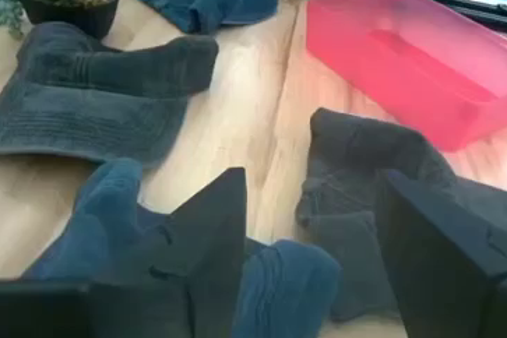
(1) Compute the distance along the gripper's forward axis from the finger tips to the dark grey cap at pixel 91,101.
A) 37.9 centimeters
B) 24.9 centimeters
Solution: B)
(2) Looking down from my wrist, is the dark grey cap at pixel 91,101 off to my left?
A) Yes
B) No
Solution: A)
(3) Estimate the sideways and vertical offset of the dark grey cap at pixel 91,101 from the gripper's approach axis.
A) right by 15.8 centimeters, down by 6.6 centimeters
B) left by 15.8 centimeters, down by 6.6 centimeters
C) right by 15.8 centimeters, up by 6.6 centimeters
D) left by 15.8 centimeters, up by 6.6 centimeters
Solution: B)
